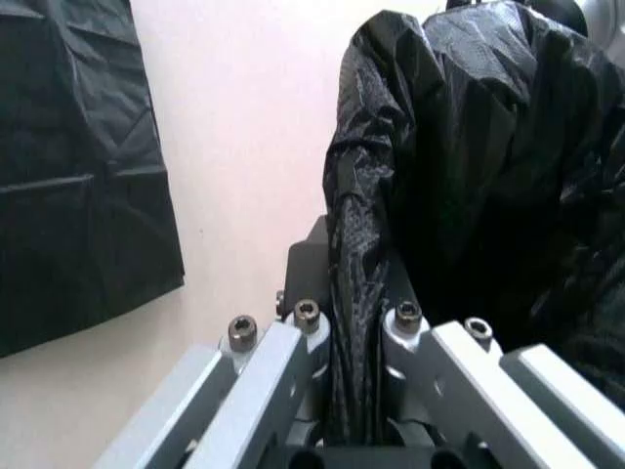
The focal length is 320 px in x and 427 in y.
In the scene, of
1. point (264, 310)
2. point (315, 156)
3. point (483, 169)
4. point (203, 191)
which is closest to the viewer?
point (483, 169)

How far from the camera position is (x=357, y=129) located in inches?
4.20

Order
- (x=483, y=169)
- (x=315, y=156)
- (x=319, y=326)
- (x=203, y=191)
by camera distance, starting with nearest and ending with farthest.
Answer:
1. (x=319, y=326)
2. (x=483, y=169)
3. (x=203, y=191)
4. (x=315, y=156)

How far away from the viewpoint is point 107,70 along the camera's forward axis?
35.6 cm

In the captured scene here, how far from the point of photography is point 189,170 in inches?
18.41

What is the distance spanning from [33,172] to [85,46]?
11.7 cm

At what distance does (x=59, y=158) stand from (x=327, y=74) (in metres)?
0.566

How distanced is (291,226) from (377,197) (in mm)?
553

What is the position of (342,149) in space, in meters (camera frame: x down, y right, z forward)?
(-0.022, 0.011, 0.109)

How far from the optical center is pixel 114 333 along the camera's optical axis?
39.1 centimetres

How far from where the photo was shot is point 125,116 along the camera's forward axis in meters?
0.368

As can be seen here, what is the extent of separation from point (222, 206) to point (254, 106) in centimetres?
15.5

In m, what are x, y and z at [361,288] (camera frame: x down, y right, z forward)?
(0.012, 0.015, 0.091)

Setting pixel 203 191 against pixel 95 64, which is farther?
pixel 203 191

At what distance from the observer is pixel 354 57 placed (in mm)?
113

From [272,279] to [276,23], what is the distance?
0.372m

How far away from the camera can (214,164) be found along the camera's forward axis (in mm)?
501

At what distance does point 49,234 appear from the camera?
311 millimetres

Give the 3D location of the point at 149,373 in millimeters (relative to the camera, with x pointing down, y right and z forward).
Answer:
(142, -218, 426)

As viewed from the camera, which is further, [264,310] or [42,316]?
[264,310]

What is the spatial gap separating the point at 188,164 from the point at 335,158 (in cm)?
40.6

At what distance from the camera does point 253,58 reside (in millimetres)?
560

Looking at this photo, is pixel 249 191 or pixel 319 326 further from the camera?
pixel 249 191
